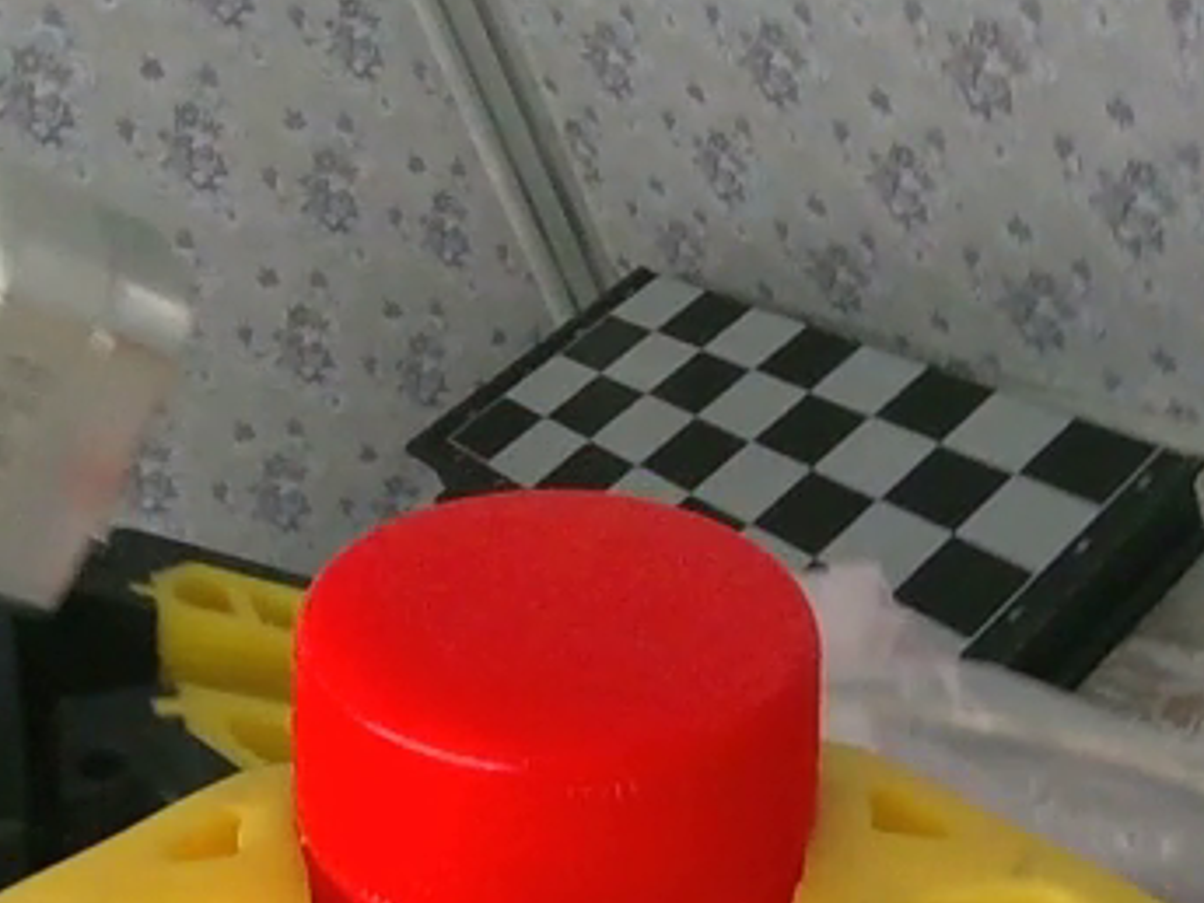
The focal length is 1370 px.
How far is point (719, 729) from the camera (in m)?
0.066
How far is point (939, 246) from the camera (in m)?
0.667
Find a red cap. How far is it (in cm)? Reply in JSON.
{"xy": [558, 687], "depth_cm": 6.9}
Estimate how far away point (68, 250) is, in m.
0.148
